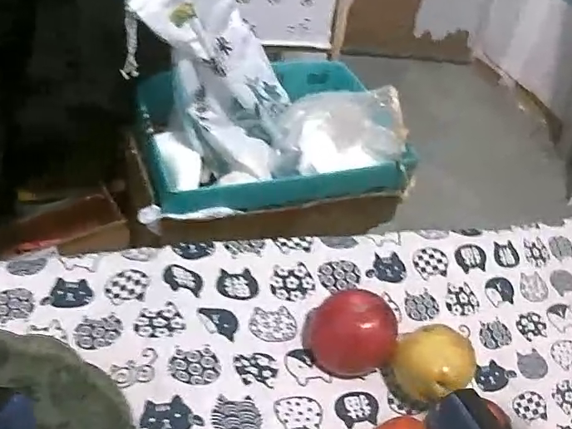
* **measured depth of the yellow pear (metres):** 0.37
* **the red apple at [349, 337] grip opening (metres):** 0.07
* **the red apple at [349, 337] depth (metres):** 0.39
